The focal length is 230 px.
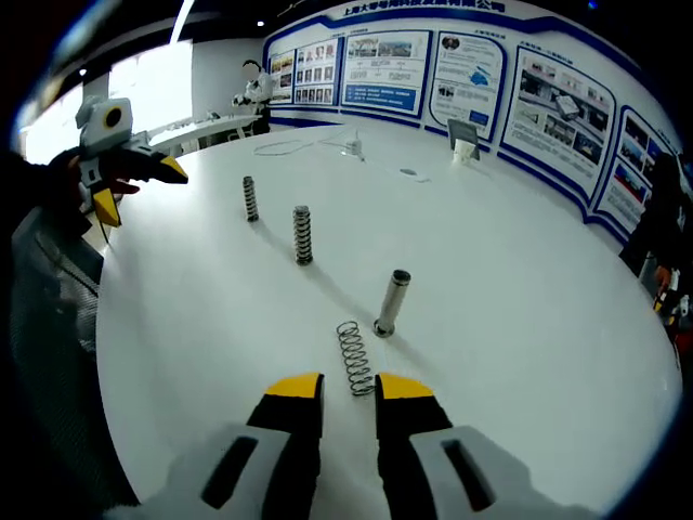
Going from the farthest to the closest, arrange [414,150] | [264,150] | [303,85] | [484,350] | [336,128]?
[303,85]
[336,128]
[414,150]
[264,150]
[484,350]

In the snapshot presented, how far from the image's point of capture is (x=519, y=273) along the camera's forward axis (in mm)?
237

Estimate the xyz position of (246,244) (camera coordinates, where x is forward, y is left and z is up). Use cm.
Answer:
(23.2, 11.4, 2.6)

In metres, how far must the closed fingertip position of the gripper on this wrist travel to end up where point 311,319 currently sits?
0.061

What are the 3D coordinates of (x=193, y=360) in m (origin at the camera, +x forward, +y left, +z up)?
(0.128, 0.114, -0.067)

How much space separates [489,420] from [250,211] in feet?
1.052

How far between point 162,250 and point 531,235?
0.583m

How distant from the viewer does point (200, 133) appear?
1.483m

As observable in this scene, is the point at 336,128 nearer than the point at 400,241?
No

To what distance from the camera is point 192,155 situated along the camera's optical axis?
1.907 ft

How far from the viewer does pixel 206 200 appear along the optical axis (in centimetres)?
31.0

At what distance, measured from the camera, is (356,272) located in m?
0.213

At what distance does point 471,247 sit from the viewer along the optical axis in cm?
26.6

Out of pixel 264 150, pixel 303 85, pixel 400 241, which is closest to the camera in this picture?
pixel 400 241

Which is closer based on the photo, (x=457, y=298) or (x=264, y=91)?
(x=457, y=298)

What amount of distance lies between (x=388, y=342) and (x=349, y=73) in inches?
121.21

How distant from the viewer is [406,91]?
5.780 ft

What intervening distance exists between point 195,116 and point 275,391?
15.990 feet

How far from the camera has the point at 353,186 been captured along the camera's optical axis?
1.212 feet

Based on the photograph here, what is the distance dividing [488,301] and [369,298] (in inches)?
4.83

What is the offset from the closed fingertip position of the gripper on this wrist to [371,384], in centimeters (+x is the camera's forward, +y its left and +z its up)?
(0.9, -1.0, -1.4)

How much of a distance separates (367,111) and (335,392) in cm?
283.9

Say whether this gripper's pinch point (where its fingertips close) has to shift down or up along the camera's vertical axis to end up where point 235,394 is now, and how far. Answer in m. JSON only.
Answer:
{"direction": "down", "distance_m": 0.020}

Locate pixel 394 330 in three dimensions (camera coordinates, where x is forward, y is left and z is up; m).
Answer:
(0.167, -0.034, -0.048)

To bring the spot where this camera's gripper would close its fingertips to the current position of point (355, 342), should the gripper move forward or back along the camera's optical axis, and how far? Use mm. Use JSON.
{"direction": "forward", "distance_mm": 32}

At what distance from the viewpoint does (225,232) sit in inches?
9.71
